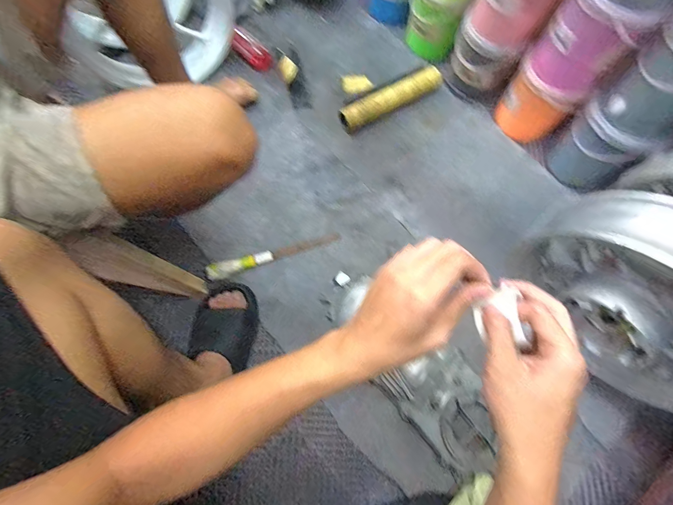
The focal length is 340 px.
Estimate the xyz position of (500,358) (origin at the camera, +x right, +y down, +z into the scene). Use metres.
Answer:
(0.134, 0.087, 0.276)

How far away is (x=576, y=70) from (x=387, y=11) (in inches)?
20.25

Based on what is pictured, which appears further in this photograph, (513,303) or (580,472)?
(580,472)

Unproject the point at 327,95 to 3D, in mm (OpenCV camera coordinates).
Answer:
(-23, -410, 885)

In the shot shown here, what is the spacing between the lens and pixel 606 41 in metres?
0.602

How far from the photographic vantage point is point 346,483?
0.633 meters

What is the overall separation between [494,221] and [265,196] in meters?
0.527

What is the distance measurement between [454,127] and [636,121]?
360mm

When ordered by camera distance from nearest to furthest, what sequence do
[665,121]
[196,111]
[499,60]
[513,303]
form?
[513,303]
[196,111]
[665,121]
[499,60]

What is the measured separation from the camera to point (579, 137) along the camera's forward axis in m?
0.735

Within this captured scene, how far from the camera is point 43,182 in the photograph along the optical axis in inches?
12.86

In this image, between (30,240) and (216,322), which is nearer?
(30,240)

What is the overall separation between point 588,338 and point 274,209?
0.664m

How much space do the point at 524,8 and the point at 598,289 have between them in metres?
0.552

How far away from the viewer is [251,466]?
2.107ft

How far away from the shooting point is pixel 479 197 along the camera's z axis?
793mm

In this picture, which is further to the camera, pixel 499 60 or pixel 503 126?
pixel 503 126

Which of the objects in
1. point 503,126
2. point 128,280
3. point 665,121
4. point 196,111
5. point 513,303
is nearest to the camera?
point 513,303

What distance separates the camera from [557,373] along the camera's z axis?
264 mm

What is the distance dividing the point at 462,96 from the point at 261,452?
38.16 inches

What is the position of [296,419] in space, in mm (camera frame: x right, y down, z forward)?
(-80, 329, 666)

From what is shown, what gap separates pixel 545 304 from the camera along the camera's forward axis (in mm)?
309

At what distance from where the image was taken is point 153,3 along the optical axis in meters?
0.648
